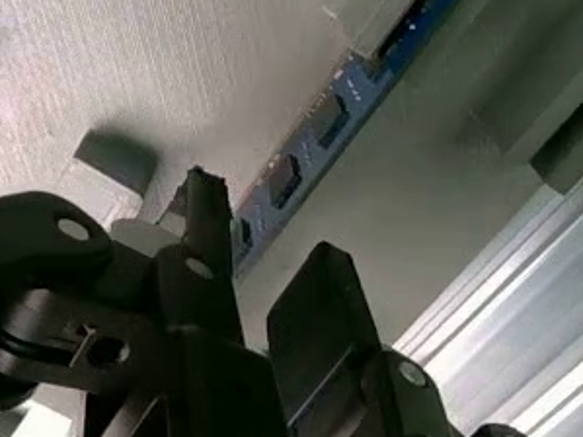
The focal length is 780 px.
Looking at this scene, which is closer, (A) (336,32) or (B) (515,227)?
(A) (336,32)

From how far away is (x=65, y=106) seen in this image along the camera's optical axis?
16.4cm

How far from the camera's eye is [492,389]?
0.209 meters

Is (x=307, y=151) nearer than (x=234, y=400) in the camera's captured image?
No

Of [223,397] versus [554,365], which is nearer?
[223,397]

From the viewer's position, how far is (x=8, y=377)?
0.347 ft

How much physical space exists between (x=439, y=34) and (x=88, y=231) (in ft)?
0.224

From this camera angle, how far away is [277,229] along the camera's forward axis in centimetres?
15.6

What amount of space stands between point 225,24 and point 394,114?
4.0 centimetres

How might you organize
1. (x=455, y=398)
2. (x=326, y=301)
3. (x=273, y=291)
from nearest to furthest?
(x=326, y=301) < (x=273, y=291) < (x=455, y=398)

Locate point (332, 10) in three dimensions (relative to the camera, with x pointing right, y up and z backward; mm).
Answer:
(8, 41, -160)

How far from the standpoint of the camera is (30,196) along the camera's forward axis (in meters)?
0.115

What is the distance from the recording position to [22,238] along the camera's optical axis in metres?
0.102

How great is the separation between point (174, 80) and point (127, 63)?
1.0 cm

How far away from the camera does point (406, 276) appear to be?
7.37 inches

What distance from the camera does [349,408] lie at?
12.5cm

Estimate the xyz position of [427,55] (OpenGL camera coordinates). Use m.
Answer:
(0.023, 0.028, -0.140)

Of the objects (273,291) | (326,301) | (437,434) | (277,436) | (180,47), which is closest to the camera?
(277,436)

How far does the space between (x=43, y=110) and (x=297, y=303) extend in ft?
0.226

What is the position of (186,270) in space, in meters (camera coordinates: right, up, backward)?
(-0.016, -0.008, -0.117)

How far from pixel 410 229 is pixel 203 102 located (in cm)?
5.5

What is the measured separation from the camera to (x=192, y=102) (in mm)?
166

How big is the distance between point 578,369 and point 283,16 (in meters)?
0.121
